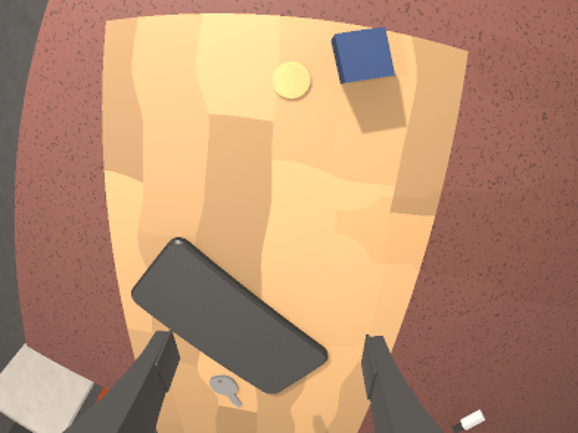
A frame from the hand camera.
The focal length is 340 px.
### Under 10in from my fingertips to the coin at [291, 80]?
yes

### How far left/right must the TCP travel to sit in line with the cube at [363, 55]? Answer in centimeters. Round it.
right: 4cm

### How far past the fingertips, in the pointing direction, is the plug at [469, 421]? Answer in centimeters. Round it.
~10cm

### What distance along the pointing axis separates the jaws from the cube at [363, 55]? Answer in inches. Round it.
~4in

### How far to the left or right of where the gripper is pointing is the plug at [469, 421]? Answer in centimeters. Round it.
right: 20cm

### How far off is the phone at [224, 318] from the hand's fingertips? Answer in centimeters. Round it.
~15cm

